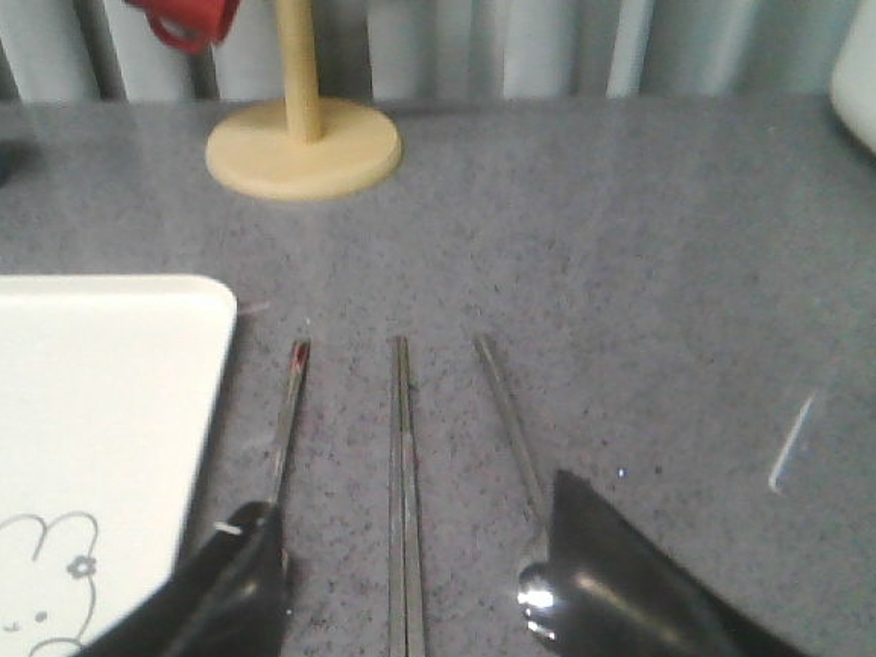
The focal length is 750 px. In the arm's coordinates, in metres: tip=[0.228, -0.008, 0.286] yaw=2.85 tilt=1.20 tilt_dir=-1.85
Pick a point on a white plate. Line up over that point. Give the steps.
White plate: at (70, 387)
Spot straight below the gripper: below the picture
Offset right in the picture ≈ -0.184 m
Offset up in the picture ≈ 0.209 m
Picture right, in the arm's axes = (cos(yaw), sin(yaw)) = (cos(2.85), sin(2.85)) = (-0.958, 0.287)
Picture up, in the arm's axes = (-sin(yaw), cos(yaw)) = (-0.287, -0.958)
Move = offset right * picture right + offset up * picture up = -0.184 * (-0.958, 0.287) + 0.209 * (-0.287, -0.958) = (0.116, -0.253) m
New position = tip + move = (0.228, -0.008) + (0.116, -0.253) = (0.344, -0.261) m
Length of the move = sqrt(0.116^2 + (-0.253)^2) = 0.278 m
Lined up to begin with (within 0.02 m)? 0.278 >= 0.02, so no
